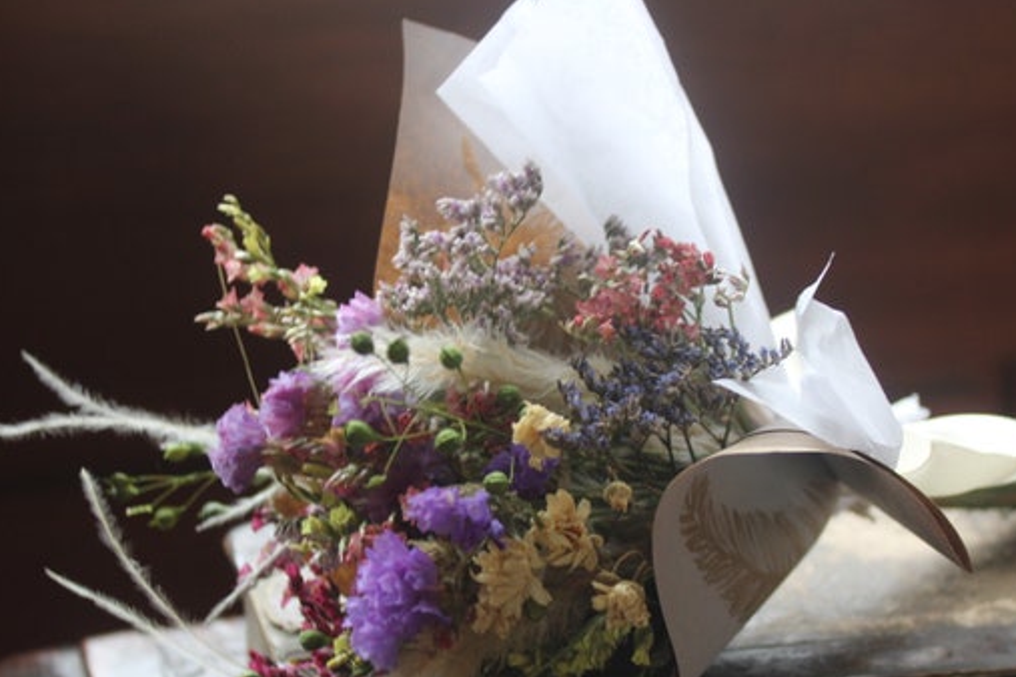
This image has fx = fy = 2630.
[request] Find the distance between the purple statice flower at pixel (x=391, y=599) and the camera.
[reply] Maybe 63.9 centimeters.
[request] Find the distance between the white feathery grass plume at pixel (x=93, y=417) and the camera.
[reply] Maybe 77.1 centimeters.
[request] Find the distance between the white tissue paper wrap and the camera.
[reply] Maybe 70.5 centimeters.
[request] Find the distance between the cream colored flower at pixel (x=508, y=585) and the camera.
[reply] Maybe 64.5 centimeters.
[request] Find the distance between pixel (x=395, y=673) and the camera.
[reply] Maybe 65.6 centimeters.
